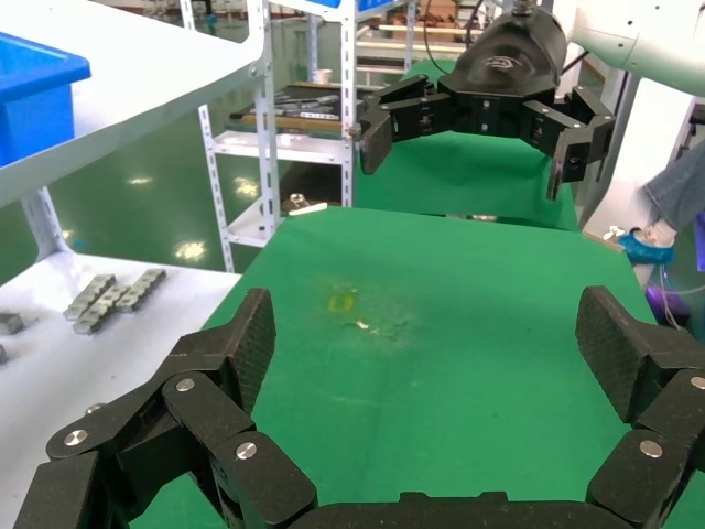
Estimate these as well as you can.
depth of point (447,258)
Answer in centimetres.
The camera is 74.7 centimetres from point (447,258).
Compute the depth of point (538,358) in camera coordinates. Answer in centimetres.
Around 56.2 centimetres.
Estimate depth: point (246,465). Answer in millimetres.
Close to 85 millimetres.
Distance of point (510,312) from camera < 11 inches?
No.
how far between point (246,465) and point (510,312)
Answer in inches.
Somewhere around 23.6 inches.
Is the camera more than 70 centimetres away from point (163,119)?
No.
